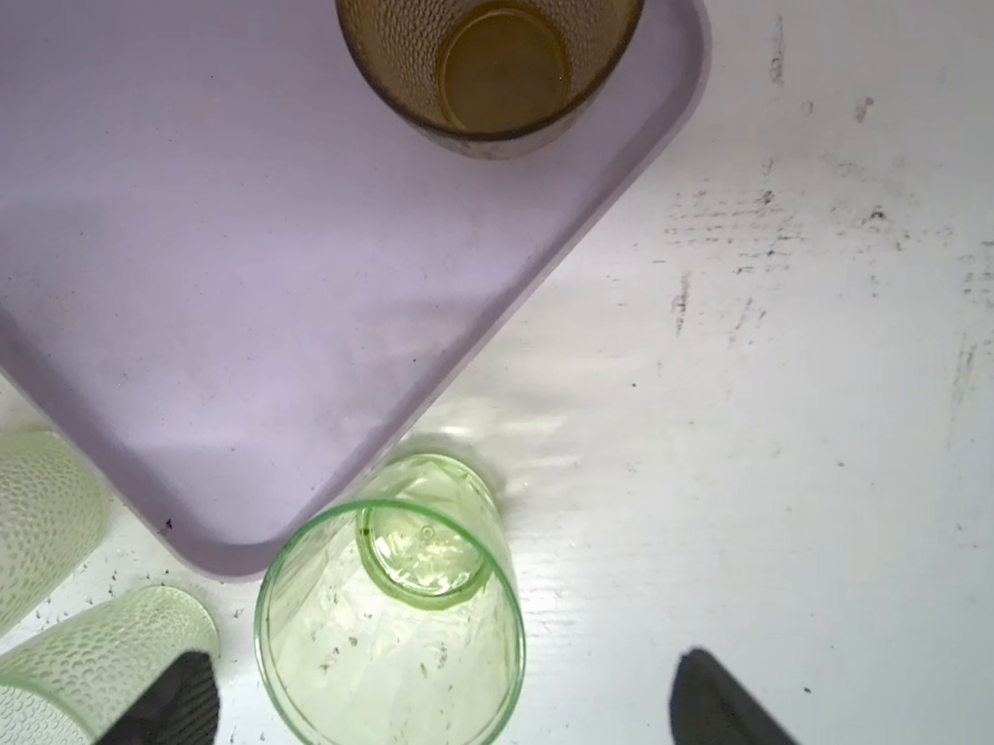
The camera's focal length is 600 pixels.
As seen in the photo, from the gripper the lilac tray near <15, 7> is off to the left.
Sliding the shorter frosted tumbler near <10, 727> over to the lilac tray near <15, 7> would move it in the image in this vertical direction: up.
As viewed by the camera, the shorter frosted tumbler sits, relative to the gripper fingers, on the left.
